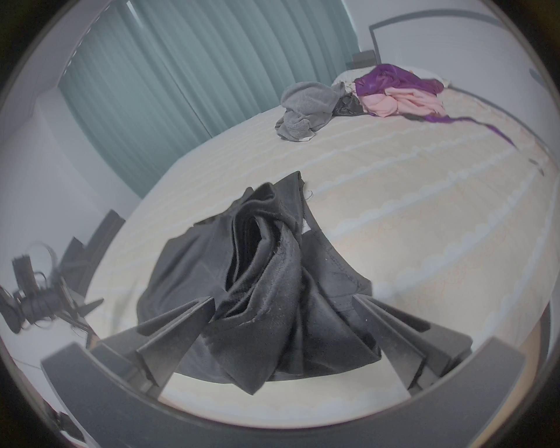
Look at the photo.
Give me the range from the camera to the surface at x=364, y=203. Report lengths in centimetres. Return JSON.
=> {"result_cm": 16.5}
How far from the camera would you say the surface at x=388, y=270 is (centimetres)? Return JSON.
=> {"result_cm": 11.2}
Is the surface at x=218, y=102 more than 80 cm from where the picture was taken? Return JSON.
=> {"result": true}
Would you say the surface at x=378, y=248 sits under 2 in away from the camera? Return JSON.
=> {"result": false}
